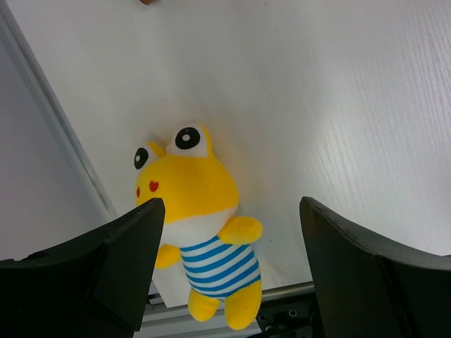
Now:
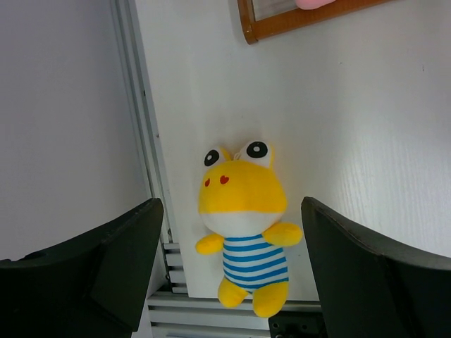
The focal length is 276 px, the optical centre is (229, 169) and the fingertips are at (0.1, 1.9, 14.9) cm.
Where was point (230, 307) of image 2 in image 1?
[203, 321]
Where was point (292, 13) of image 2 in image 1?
out of view
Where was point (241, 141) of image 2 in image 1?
[170, 130]
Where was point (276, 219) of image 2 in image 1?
[230, 215]
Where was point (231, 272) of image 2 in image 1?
[196, 285]
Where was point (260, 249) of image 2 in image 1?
[220, 253]
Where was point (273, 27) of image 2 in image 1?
out of view
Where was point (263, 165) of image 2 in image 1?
[199, 155]
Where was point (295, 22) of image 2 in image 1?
out of view
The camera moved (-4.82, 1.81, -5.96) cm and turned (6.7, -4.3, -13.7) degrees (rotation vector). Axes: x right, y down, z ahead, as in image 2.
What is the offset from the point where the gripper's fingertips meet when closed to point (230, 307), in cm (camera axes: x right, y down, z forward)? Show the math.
Match in image 1: (203, 321)
Lens distortion: small
Corrected for the turn = (203, 321) rotated by (-6.7, 4.3, 13.7) degrees = (181, 355)
Shift in x = 181 - 230 = -49 px
Pixels from centre = 181 - 229 = -48 px
Depth = (focal length * move right - pixels from centre * move ahead) / shift = (276 * (-4.82) - (-48) * (-5.96)) / (-49) = (-1330.32 - 286.08) / (-49) = -1616.4 / (-49) = 33.0 cm
Right of the camera ~ 0.1 cm
Down from the camera ~ 16.6 cm
From the fingertips = (right, down, depth) - fingertips = (0.1, 16.6, 33.0) - (0.1, 1.9, 14.9) = (0.0, 14.7, 18.1) cm
Between the fingers? no
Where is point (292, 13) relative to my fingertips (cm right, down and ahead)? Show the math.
Match in image 1: out of view, so can't triangulate
Depth ~ 31.6 cm
Right of the camera ~ 7.4 cm
Down from the camera ~ -18.0 cm
From the fingertips = (right, down, depth) - fingertips = (7.4, -18.0, 31.6) - (0.1, 1.9, 14.9) = (7.3, -19.9, 16.7) cm
Between the fingers? no
